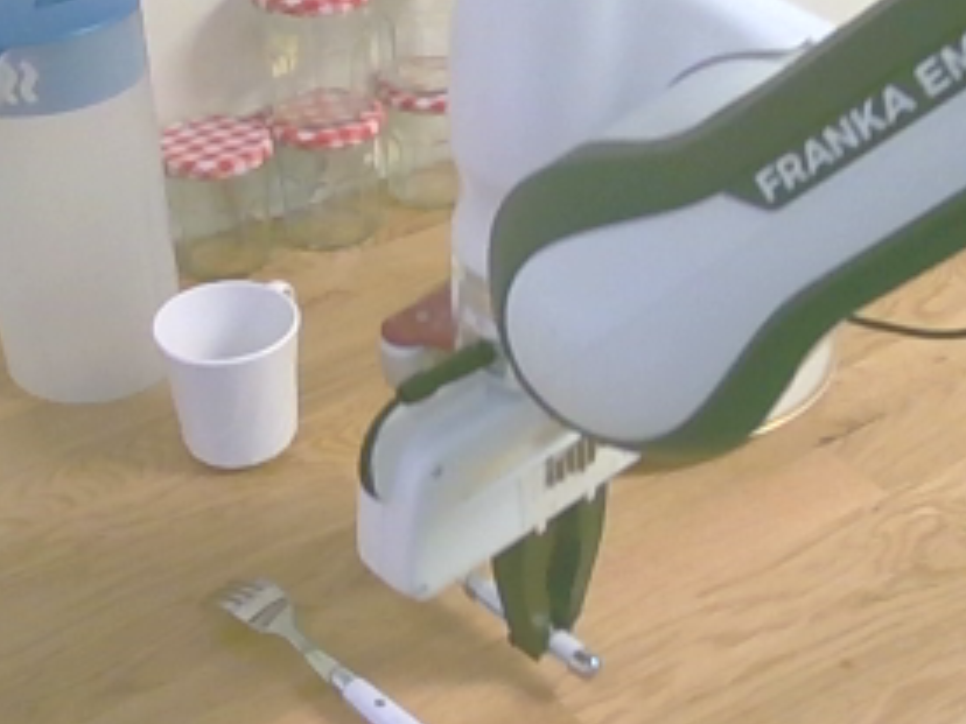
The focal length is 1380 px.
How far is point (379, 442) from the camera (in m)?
0.52
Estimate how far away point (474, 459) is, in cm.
53.5
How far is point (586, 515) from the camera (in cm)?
62.6
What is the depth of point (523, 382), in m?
0.53
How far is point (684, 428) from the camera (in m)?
0.39
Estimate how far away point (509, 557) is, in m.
0.62
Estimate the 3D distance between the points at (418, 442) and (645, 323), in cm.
16.5
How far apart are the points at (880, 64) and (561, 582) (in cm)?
36.6
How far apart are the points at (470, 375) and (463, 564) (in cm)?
8.2
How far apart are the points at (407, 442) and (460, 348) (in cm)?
5.1
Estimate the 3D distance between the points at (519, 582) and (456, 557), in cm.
8.0
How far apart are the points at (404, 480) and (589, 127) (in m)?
0.15
